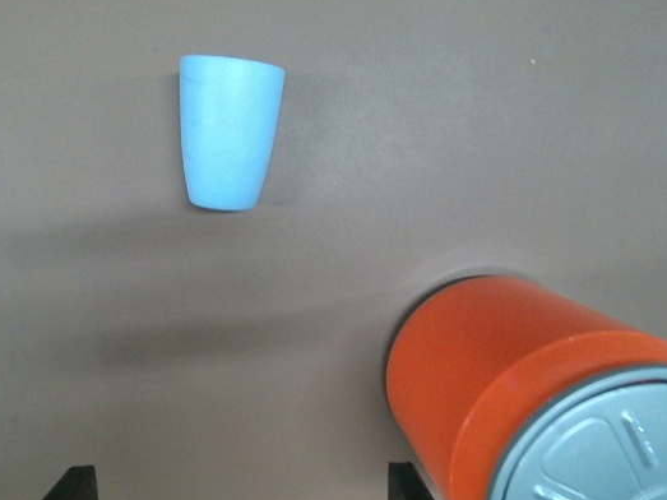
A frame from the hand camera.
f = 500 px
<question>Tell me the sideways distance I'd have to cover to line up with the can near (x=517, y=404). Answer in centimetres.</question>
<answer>14.6 to the right</answer>
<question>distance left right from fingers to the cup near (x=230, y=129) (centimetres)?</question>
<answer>2.0 to the left</answer>
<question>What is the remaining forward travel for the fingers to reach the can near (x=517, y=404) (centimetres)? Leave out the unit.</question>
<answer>10.8</answer>
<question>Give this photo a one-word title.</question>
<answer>Containers</answer>
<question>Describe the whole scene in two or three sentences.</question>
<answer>A small light blue cup-shaped object lies on a plain grey-brown surface. At the lower right is a large orange cylindrical container with a pale grey-blue lid, partly cut off by the edge of the photo. Two dark gripper tips show along the bottom edge.</answer>
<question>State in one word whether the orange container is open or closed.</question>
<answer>Closed</answer>
